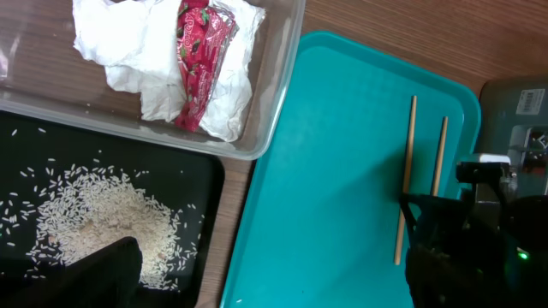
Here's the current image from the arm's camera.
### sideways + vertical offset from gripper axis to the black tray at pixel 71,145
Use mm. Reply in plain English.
To line the gripper up with the black tray at pixel 71,145 in its own frame, it should move 217 millimetres to the left and 48 millimetres down.

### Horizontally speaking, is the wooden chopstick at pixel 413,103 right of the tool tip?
Yes

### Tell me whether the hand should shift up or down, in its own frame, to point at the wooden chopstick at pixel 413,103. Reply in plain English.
To aim directly at the wooden chopstick at pixel 413,103, the end effector must shift, in its own frame, down.

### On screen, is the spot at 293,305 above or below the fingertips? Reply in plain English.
The spot at 293,305 appears below the fingertips in the photo.

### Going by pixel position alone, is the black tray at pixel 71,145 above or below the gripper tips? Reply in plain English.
The black tray at pixel 71,145 appears above the gripper tips in the 2D image.

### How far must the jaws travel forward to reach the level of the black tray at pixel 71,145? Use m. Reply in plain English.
The forward offset of the black tray at pixel 71,145 from the gripper's fingertips along the tool axis is 0.197 metres.

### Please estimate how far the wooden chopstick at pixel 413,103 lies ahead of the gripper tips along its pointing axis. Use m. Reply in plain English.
Ignoring sideways offset, the wooden chopstick at pixel 413,103 is ahead of the fingertips along the approach axis by 0.309 metres.

